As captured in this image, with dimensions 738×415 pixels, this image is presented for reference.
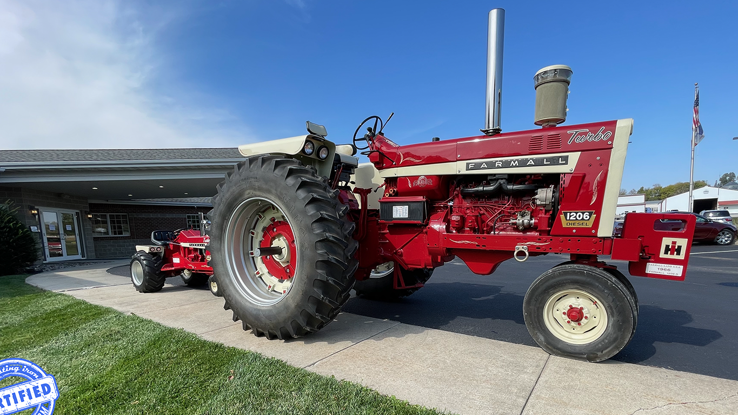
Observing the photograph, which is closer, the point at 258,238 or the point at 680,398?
the point at 680,398

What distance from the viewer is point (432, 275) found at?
716 centimetres

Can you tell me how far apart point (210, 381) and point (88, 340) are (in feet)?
5.59

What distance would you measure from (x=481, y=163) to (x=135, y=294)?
546 centimetres

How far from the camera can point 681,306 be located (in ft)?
13.4

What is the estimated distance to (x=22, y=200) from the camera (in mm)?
10336

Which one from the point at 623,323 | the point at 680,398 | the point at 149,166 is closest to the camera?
the point at 680,398

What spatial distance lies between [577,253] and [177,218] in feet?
60.1

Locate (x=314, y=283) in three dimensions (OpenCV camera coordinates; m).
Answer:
(-0.44, 0.63, 2.77)

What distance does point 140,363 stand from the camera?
2527 mm

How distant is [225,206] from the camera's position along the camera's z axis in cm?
342

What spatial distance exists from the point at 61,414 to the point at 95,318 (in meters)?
2.34

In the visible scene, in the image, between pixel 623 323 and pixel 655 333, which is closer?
pixel 623 323

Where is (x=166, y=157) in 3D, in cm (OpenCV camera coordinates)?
(-584, -143, 1007)

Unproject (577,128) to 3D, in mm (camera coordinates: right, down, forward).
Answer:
(1671, -629, 2602)

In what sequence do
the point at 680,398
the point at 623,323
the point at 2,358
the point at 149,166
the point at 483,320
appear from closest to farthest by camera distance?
the point at 680,398, the point at 623,323, the point at 2,358, the point at 483,320, the point at 149,166

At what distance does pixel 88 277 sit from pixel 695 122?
78.0 ft

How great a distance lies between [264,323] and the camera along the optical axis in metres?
3.01

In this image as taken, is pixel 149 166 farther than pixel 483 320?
Yes

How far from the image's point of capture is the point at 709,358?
2.55m

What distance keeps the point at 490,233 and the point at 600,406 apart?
58.3 inches

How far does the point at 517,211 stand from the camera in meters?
2.86

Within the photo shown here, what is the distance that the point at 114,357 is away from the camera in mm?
2696
